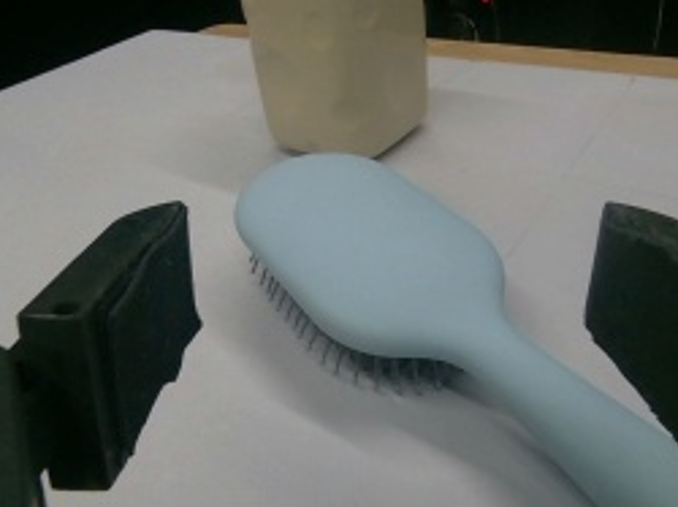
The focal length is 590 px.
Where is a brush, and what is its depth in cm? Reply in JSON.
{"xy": [408, 272], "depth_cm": 18.9}
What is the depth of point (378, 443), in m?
0.184
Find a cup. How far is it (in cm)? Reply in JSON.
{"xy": [337, 44], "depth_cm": 28.6}
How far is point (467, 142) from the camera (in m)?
0.343
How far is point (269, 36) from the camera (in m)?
0.306
